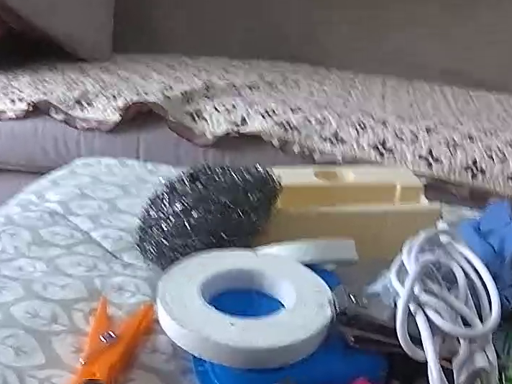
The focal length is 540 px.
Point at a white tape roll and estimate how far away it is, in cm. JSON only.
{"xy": [276, 340], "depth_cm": 14.0}
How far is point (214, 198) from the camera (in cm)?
20.4
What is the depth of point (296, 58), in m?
1.061
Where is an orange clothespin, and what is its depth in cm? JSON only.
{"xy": [108, 349], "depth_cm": 16.3}
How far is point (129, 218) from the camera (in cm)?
26.7
